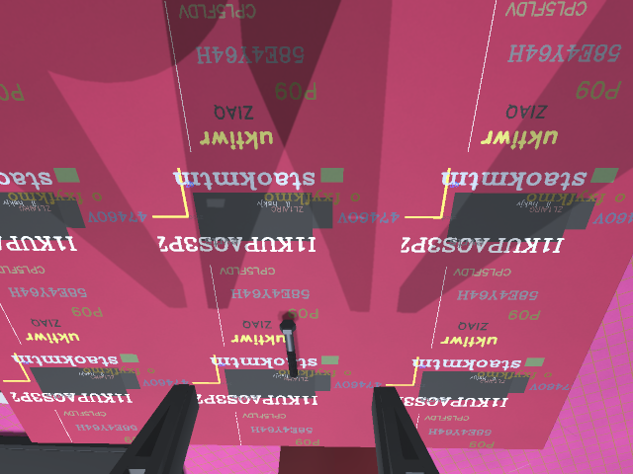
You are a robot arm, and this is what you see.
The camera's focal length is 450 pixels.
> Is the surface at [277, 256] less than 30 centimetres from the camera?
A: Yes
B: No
A
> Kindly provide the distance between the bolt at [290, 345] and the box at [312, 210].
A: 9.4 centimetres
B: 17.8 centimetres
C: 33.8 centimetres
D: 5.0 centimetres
D
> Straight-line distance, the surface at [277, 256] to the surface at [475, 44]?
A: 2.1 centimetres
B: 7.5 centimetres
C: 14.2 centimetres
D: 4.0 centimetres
B
